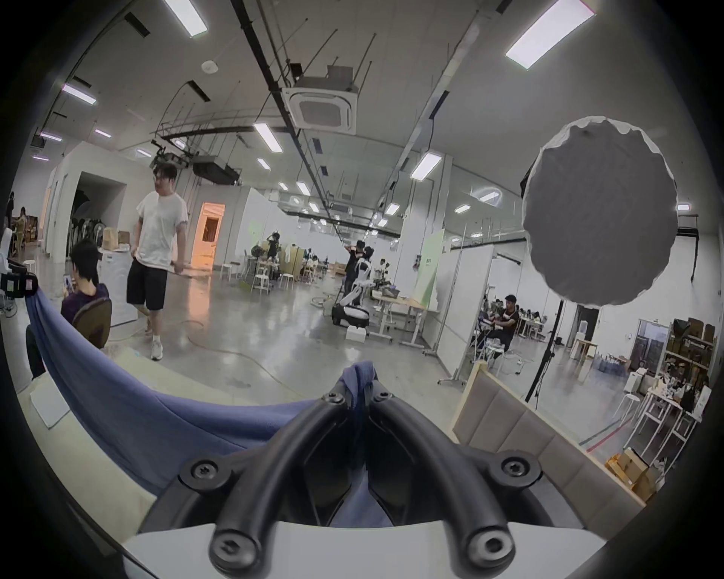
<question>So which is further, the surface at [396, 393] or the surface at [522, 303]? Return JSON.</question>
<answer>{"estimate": "surface at [522, 303]"}</answer>
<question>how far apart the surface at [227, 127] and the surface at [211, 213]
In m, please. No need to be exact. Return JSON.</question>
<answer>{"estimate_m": 3.3}</answer>
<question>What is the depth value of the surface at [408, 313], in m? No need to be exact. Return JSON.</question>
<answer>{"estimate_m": 4.4}</answer>
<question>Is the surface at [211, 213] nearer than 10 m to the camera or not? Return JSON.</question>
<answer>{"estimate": true}</answer>
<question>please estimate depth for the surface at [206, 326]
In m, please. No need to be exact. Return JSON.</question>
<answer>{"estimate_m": 2.3}</answer>
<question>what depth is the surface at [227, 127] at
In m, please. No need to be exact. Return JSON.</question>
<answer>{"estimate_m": 3.2}</answer>
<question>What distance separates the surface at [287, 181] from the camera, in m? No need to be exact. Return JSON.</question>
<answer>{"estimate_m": 6.5}</answer>
